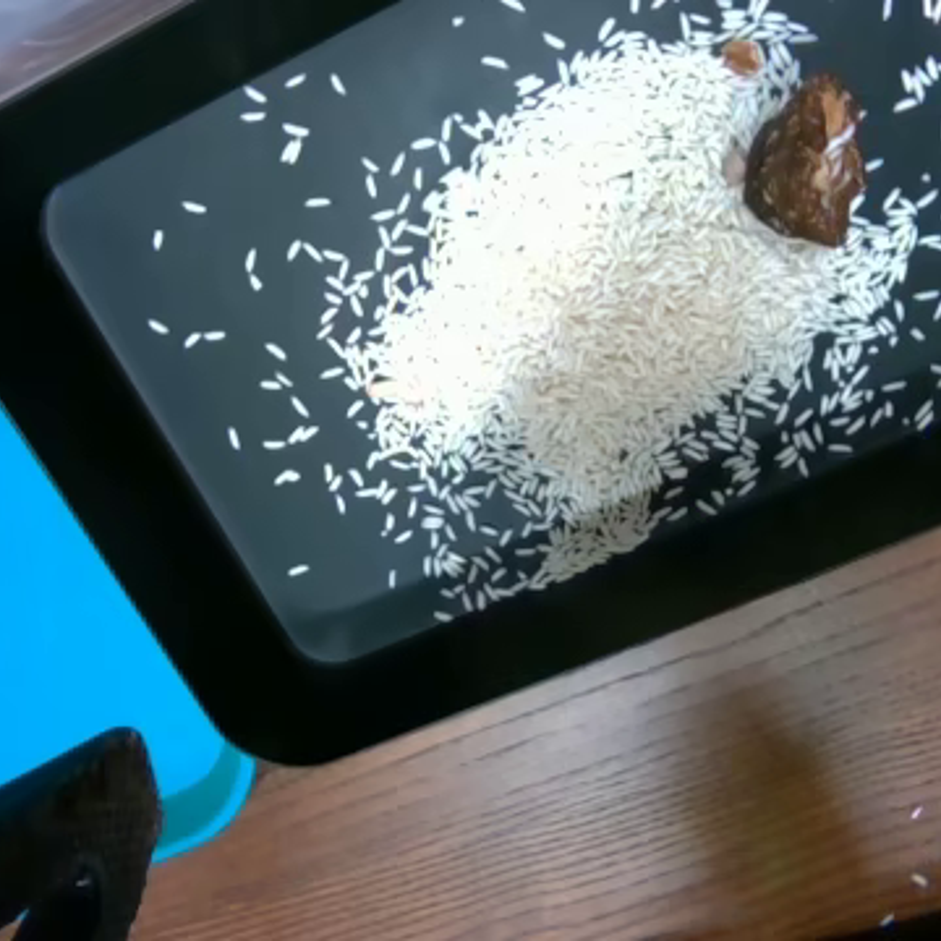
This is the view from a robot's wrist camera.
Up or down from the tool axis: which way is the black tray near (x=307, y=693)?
down
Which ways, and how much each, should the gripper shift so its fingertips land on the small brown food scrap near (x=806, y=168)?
0.059 meters to the right, then 0.052 meters up, then 0.144 meters forward
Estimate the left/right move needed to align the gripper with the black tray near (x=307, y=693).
0.081 meters to the left
